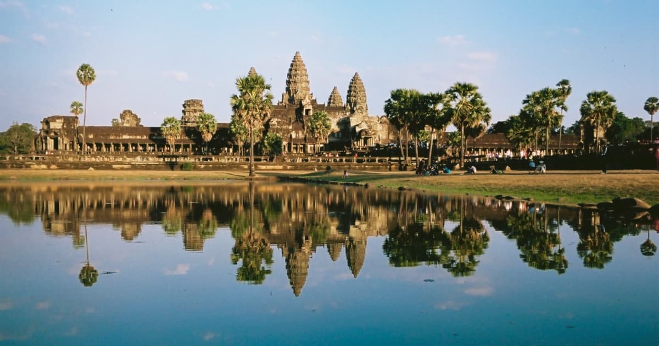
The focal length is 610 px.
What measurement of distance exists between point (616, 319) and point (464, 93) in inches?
2167

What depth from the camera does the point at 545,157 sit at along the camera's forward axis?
5662cm

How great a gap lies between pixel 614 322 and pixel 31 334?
7.87 meters

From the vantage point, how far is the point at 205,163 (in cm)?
7794

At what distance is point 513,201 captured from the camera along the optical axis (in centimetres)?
2975

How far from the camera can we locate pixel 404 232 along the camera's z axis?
723 inches

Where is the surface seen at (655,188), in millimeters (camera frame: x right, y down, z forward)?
(14767, 709, 27609)

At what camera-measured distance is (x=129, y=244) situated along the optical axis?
52.4 feet

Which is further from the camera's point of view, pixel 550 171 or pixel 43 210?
pixel 550 171

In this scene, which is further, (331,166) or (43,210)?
(331,166)

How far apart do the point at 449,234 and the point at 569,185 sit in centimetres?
1813

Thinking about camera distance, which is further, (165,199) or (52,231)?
(165,199)

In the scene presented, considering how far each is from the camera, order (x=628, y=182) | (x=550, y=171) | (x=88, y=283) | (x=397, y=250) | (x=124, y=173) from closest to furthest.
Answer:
(x=88, y=283) < (x=397, y=250) < (x=628, y=182) < (x=550, y=171) < (x=124, y=173)

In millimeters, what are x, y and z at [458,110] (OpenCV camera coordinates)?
(13059, -6349, 61531)

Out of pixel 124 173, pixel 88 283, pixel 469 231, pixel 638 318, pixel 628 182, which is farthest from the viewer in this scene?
pixel 124 173

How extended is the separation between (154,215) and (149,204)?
18.1ft

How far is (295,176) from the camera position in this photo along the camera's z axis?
68.7 metres

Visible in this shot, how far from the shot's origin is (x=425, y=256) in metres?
13.9

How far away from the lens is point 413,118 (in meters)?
69.3

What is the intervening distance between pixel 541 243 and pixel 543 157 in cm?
4444

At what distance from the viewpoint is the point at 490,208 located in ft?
85.1

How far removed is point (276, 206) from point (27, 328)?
802 inches

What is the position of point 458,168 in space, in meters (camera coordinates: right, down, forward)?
(13.42, -0.43, 63.50)
